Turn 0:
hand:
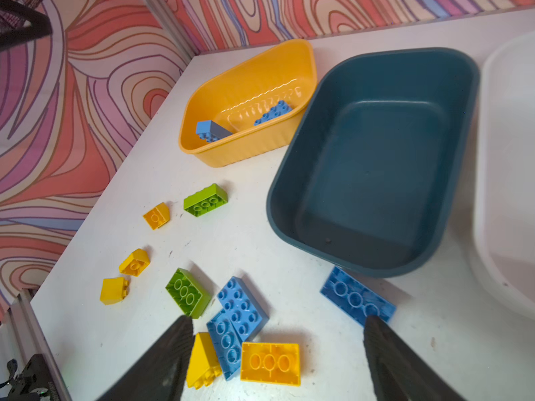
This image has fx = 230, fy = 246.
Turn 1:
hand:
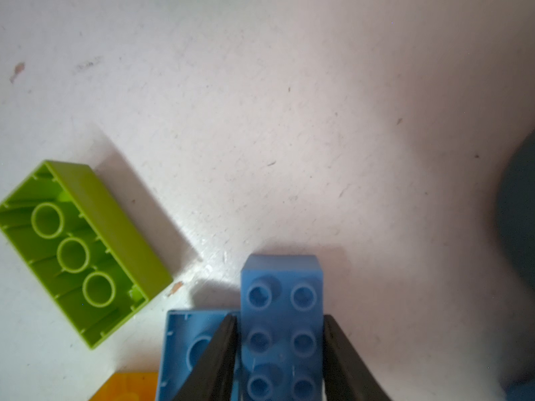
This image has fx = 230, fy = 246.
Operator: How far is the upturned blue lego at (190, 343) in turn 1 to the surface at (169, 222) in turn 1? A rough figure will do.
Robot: About 5 centimetres
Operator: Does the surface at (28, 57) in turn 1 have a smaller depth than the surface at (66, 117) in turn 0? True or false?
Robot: True
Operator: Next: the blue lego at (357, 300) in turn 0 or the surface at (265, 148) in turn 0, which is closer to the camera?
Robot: The blue lego at (357, 300) in turn 0
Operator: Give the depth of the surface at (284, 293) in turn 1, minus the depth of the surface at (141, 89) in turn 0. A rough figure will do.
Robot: -56 centimetres
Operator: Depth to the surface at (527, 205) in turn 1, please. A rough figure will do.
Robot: About 8 centimetres
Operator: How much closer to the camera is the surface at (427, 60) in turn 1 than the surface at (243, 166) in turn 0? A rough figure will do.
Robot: 30 centimetres
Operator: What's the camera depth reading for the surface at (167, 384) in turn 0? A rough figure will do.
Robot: About 7 centimetres
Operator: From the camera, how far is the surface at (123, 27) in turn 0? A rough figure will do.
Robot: About 58 centimetres
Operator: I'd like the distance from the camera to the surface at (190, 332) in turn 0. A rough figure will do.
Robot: About 9 centimetres
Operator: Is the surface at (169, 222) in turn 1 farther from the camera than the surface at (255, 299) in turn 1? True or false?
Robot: True
